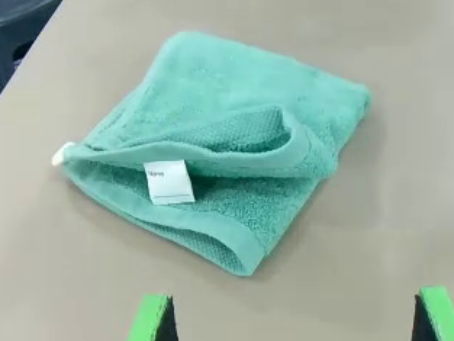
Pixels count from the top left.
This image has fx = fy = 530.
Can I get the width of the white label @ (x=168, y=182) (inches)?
around 1.1 inches
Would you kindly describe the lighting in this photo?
The scene is brightly and fairly evenly lit, with only soft shadows.
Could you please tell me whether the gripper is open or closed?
It is open.
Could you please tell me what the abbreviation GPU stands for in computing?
Graphics processing unit.
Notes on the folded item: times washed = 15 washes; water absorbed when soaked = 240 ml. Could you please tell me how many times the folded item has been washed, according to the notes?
According to the notes, it has been washed 15 times.
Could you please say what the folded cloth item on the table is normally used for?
It is normally used for drying or wiping things, such as hands or surfaces.
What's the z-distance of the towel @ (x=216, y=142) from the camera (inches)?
around 14.6 inches
